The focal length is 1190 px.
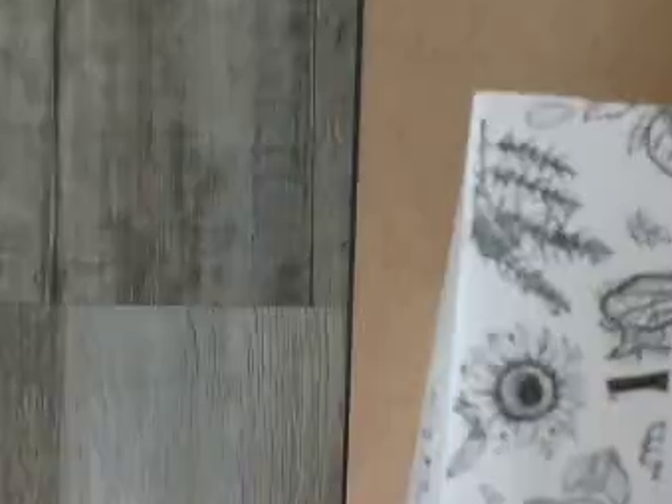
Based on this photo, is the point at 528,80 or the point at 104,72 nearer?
the point at 528,80

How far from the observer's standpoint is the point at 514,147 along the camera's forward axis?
0.140 m

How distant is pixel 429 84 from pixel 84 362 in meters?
0.151

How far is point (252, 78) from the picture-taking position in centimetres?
41.2

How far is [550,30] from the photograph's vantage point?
0.331 m

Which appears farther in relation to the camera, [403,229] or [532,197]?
[403,229]

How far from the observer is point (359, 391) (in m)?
0.318

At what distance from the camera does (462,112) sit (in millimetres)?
329

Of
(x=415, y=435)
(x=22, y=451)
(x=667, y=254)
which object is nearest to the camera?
(x=667, y=254)

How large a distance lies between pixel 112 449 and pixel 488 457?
0.277m

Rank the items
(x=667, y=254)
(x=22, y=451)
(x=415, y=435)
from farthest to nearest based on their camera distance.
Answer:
(x=22, y=451)
(x=415, y=435)
(x=667, y=254)

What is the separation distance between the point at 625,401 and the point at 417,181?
0.654 feet

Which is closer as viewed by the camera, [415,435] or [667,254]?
[667,254]

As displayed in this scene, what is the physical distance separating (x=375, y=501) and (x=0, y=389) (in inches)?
5.86

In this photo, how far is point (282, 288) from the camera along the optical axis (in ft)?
1.308

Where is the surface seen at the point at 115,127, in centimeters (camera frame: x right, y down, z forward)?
(-7.4, -4.1, 41.1)

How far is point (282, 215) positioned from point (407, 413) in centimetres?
11.1

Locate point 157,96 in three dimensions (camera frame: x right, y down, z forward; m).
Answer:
(-0.060, -0.052, 0.412)

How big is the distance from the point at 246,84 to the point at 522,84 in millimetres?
116

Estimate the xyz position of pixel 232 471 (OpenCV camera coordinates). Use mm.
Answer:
(-34, 72, 389)

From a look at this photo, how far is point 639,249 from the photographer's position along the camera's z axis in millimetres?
135

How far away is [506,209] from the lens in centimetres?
13.9

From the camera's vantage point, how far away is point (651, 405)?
0.131 meters
